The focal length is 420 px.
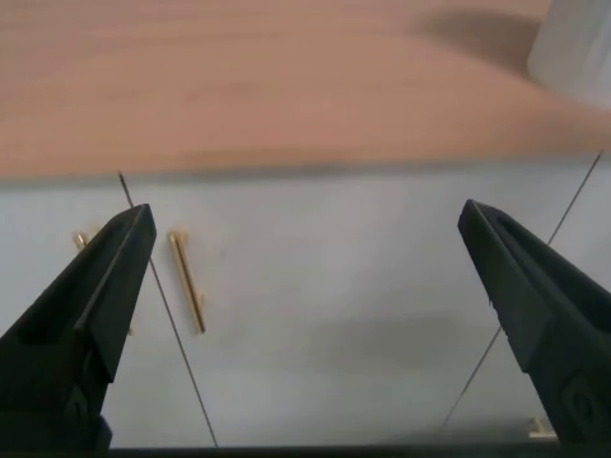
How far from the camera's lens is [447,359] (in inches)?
23.59

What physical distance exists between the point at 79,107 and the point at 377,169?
0.912 ft

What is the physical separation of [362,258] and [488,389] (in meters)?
0.463

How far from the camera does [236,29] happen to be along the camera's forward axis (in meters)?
0.534

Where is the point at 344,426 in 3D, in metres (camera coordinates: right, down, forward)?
(0.073, 0.380, 0.793)

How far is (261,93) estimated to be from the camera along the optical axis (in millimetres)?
390

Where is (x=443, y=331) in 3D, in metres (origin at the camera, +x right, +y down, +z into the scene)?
(0.175, 0.131, 0.537)

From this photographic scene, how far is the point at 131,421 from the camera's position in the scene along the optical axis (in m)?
0.679

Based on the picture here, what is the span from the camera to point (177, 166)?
0.986 feet

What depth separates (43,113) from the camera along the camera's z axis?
1.181 feet

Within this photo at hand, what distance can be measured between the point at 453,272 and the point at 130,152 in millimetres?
336

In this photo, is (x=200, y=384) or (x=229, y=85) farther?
(x=200, y=384)

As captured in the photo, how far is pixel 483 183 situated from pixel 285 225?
0.168 m

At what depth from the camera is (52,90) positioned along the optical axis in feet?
1.300

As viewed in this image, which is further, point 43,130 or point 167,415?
point 167,415

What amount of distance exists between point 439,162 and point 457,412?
2.090 feet

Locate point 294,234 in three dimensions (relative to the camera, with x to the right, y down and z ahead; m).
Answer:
(-0.011, 0.005, 0.373)

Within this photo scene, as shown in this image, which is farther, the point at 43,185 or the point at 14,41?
the point at 14,41

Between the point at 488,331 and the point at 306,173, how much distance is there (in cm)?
37.3

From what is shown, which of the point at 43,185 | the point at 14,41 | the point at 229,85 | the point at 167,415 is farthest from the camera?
the point at 167,415

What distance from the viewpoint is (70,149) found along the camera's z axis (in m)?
0.317

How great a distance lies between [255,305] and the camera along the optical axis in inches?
17.82

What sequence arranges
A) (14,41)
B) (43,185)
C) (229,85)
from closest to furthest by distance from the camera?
(43,185)
(229,85)
(14,41)
